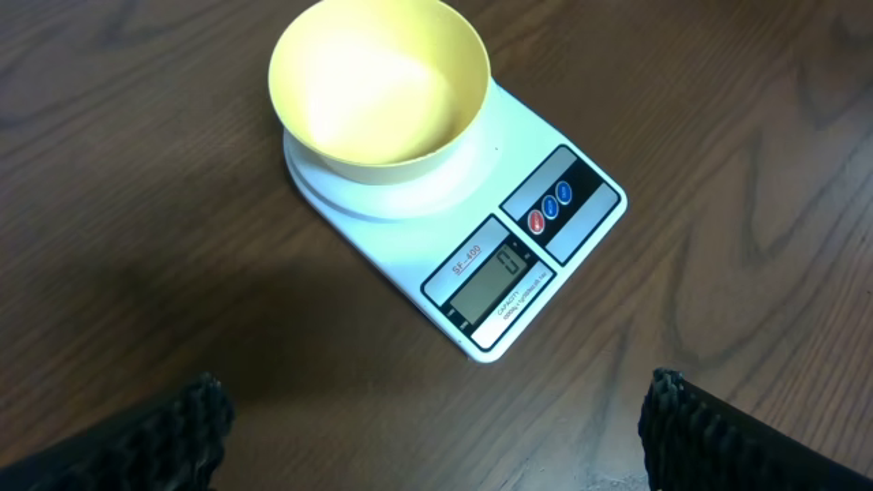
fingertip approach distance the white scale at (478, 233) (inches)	7.0
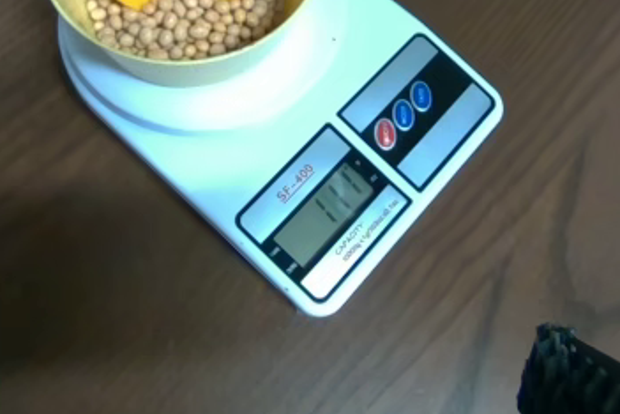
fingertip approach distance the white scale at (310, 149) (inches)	7.0
